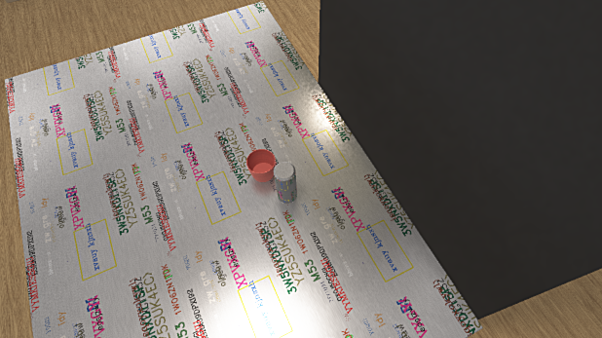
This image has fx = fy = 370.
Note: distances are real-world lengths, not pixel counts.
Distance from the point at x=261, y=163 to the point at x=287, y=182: 189 millimetres
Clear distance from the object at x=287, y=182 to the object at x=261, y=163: 34 millimetres
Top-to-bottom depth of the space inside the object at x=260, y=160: 58 millimetres
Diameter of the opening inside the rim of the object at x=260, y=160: 75 millimetres
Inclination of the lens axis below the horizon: 59°
